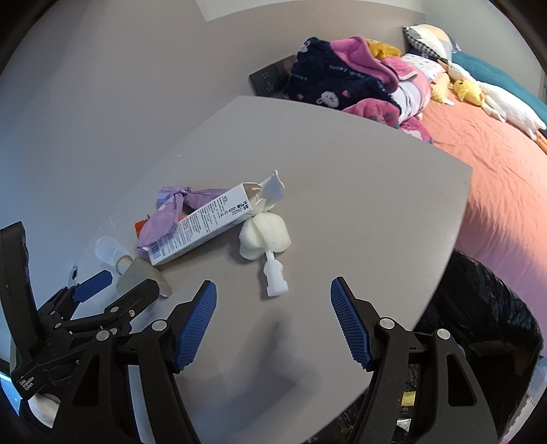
Operator: Please compare pixel x=145, y=291 and pixel x=243, y=140 and say which is nearer to the camera.
Robot: pixel x=145, y=291
Operator: Please compare pixel x=284, y=208 and pixel x=384, y=276 and say which is nearer to the camera.
Robot: pixel x=384, y=276
Operator: Please compare pixel x=333, y=284 and pixel x=408, y=193 and say which is nearer to the camera.
Robot: pixel x=333, y=284
Operator: Could you work out the distance between pixel x=408, y=193 and pixel x=145, y=291?
Robot: 26.6 cm
Operator: Give an estimate of the distance between pixel x=333, y=284 and pixel x=384, y=276.
Robot: 7.6 cm
Operator: Camera distance of pixel x=408, y=191?
Robot: 19.1 cm
Operator: How far does pixel x=408, y=191 sit from pixel x=284, y=208?
Robot: 14.0 cm
